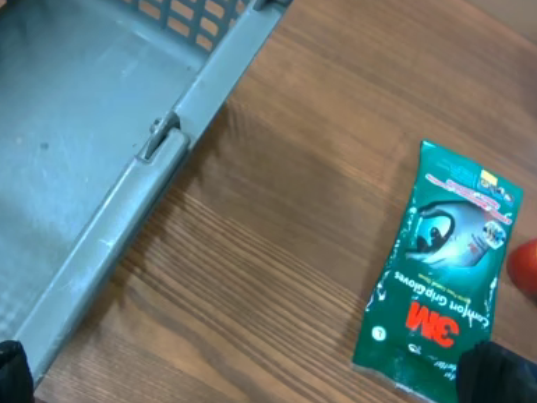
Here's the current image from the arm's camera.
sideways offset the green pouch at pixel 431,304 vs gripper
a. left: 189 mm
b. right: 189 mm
b

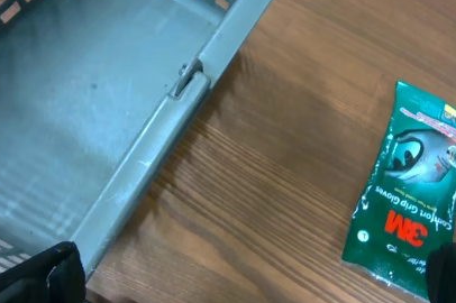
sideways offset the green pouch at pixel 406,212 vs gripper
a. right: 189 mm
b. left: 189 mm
a

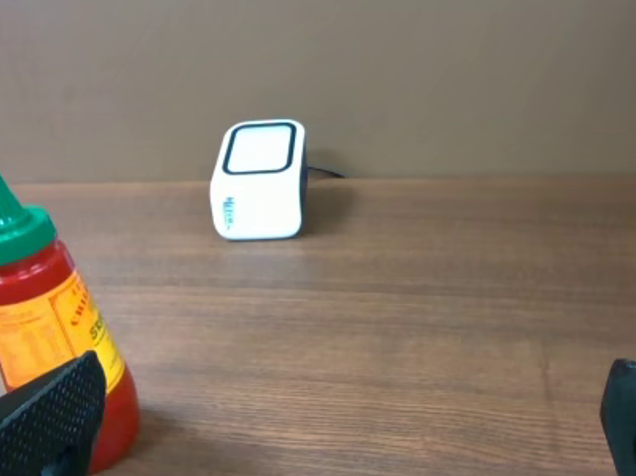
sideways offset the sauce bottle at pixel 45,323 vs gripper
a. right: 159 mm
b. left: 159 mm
b

